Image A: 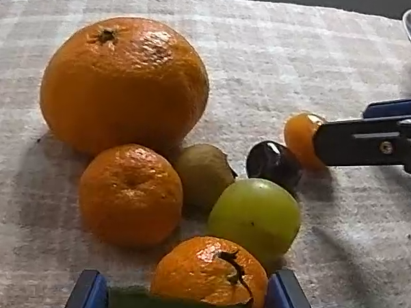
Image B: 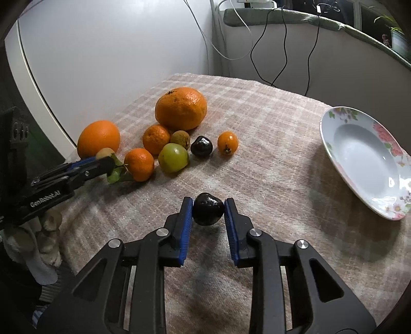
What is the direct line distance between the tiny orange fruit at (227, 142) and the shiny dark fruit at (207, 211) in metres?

roughly 0.082 m

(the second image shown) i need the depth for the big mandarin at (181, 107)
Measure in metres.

roughly 0.183 m

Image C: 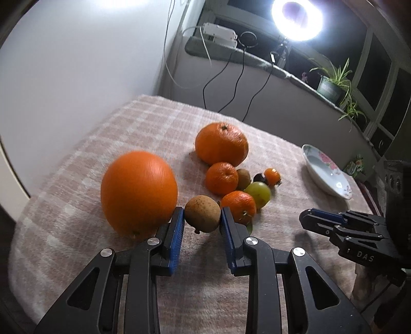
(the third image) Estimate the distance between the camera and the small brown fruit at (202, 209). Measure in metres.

roughly 0.106 m

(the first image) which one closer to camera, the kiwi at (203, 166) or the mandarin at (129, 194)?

the mandarin

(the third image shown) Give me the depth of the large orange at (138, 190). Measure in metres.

roughly 0.092 m

